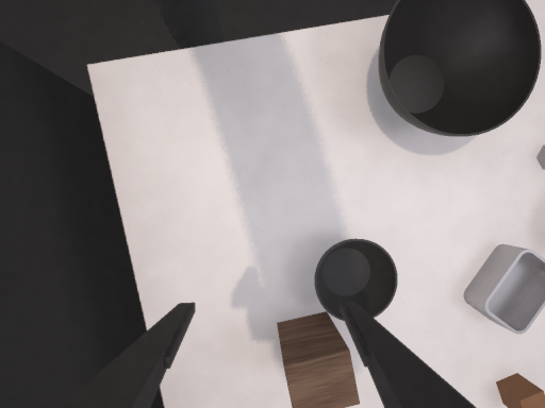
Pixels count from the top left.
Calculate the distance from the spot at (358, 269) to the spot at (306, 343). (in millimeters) 112 mm
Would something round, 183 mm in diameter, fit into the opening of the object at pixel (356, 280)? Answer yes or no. no
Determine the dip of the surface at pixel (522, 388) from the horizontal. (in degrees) 90 degrees
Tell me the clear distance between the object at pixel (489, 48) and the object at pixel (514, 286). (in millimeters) 161 mm
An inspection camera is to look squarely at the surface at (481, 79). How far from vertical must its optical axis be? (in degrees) 56 degrees
